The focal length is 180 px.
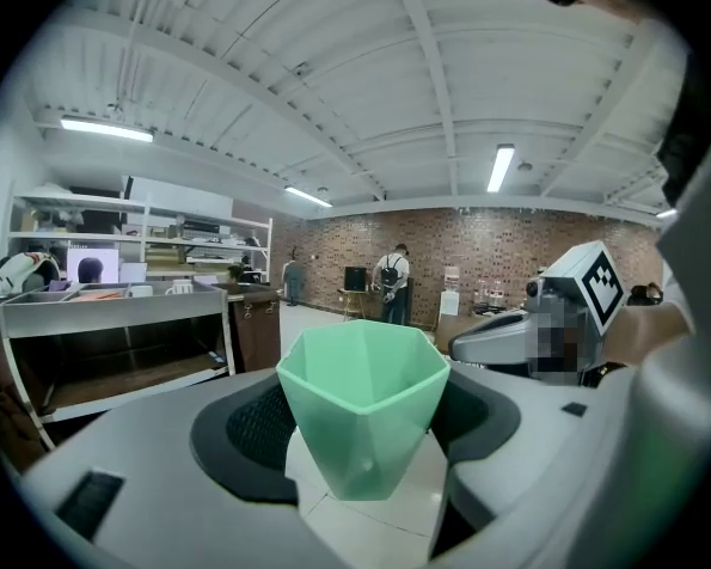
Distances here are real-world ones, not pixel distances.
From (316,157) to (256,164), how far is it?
1110 mm

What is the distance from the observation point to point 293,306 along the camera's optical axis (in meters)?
4.99

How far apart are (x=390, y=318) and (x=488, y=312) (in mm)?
1648

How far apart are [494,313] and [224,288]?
11.265ft

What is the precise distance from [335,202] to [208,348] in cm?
434.9

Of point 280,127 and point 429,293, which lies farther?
point 429,293

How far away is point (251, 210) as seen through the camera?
176.50 inches

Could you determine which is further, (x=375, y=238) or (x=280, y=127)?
(x=375, y=238)

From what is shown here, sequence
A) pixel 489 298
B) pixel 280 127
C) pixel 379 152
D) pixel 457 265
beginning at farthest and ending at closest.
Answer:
pixel 457 265 > pixel 489 298 > pixel 379 152 > pixel 280 127

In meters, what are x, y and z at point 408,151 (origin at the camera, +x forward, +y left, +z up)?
(2.146, -0.748, 1.895)

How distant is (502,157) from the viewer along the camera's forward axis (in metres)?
1.34

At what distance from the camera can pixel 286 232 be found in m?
5.29

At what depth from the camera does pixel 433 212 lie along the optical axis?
3.23 metres

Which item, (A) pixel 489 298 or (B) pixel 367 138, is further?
(A) pixel 489 298

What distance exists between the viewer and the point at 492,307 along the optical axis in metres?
2.54

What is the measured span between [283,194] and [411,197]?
113.26 inches

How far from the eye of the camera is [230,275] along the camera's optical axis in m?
1.65

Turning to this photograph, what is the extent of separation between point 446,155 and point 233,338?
3114 mm

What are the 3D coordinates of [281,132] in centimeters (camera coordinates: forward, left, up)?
(179.2, 96.3, 195.4)

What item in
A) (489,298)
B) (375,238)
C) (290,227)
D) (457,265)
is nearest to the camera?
(489,298)

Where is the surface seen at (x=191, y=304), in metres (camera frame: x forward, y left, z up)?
(0.462, 0.522, -0.068)

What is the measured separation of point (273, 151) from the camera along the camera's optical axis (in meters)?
2.21

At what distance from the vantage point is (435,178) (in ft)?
9.26
